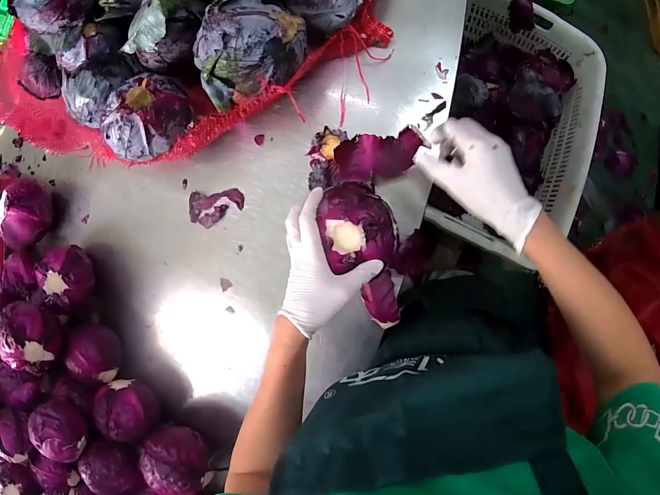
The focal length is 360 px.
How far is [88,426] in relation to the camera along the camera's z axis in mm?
417

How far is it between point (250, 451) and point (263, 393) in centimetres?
6.7

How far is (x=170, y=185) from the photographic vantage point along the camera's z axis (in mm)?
504

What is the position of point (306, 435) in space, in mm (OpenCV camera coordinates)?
(-16, 160, 274)

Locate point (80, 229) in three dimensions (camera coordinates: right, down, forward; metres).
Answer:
(-0.450, -0.037, 0.534)

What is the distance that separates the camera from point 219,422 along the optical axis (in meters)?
0.525

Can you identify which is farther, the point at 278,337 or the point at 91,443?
the point at 91,443

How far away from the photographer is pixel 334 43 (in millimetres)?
410

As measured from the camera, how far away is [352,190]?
0.385m

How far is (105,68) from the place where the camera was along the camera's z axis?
0.392 meters

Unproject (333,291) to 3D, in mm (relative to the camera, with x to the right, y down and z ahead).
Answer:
(4, 43, 349)

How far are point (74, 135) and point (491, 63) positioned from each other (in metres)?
0.950

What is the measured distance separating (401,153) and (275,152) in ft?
0.561

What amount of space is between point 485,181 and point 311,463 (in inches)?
11.16

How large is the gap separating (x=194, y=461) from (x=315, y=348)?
253 mm

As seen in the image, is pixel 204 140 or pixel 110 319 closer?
pixel 204 140

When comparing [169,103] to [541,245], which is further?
[169,103]

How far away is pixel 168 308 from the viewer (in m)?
0.516

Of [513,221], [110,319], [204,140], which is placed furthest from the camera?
[110,319]

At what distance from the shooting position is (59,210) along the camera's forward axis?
53.8 centimetres

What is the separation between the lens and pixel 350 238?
14.63 inches

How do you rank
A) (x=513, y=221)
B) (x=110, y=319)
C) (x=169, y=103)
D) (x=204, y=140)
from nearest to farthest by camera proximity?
(x=513, y=221)
(x=169, y=103)
(x=204, y=140)
(x=110, y=319)

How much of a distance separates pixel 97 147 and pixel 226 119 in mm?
241
